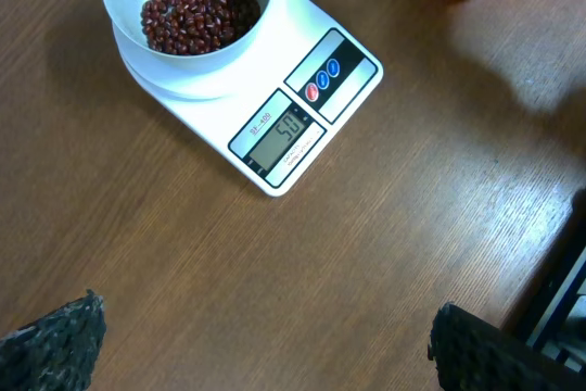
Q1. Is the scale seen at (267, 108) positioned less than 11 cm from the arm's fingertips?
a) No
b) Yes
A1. a

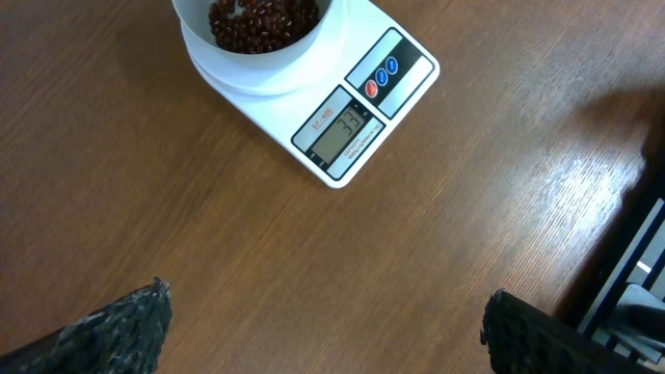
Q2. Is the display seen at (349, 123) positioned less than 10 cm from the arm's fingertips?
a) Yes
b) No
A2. b

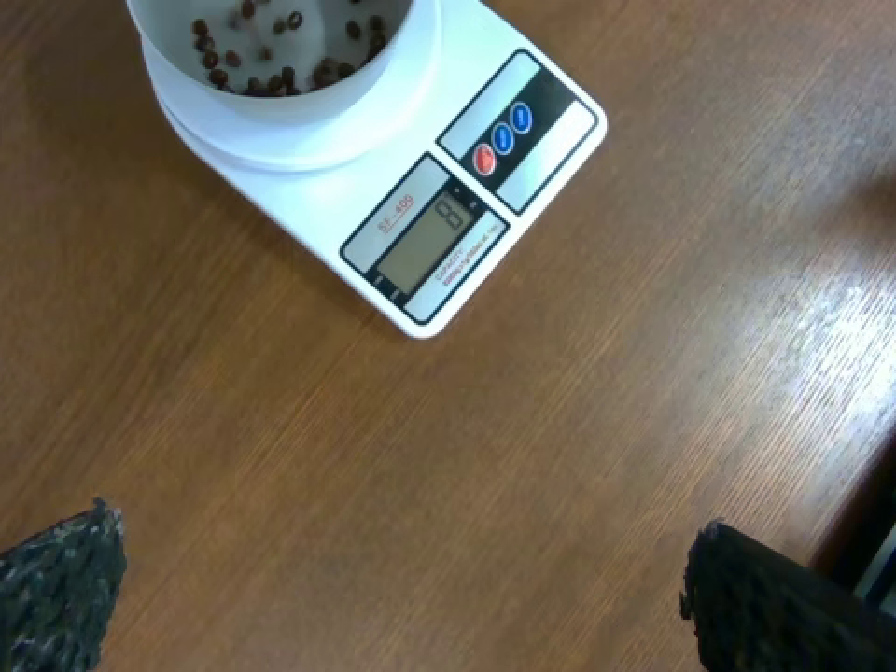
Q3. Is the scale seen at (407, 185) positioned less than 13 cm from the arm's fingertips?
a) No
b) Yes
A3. a

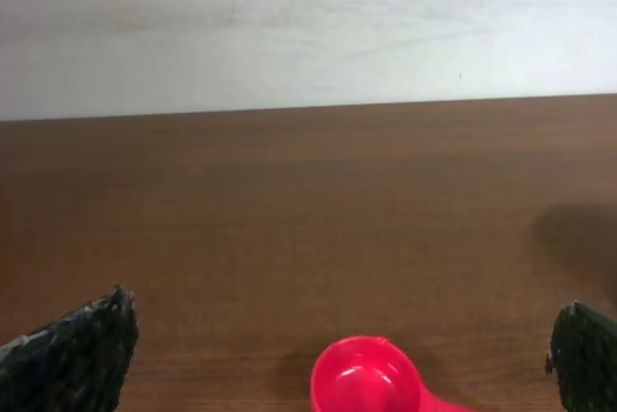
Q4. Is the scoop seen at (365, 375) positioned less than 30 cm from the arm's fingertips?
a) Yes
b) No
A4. a

